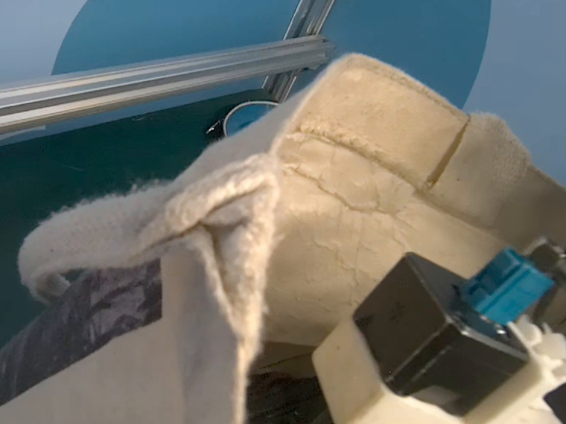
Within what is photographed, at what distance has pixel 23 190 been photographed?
0.438 m

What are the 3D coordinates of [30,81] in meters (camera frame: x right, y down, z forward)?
(-0.246, -0.118, 0.451)

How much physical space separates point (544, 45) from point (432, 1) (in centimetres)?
13.8

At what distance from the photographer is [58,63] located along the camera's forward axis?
1.579ft

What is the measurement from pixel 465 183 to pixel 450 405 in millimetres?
98

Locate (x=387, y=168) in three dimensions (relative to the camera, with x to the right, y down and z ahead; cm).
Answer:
(4.2, -1.7, 22.6)

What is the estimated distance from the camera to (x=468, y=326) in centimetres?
14.5

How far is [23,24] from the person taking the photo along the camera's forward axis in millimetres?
429

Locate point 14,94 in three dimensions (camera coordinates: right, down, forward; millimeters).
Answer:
(-254, -104, 437)

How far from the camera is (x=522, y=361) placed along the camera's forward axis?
154 mm

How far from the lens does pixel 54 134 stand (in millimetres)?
502

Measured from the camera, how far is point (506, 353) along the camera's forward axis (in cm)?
15.1

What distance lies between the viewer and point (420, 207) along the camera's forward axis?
23.2cm

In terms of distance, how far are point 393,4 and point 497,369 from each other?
0.635m

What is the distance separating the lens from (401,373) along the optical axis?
14.7cm
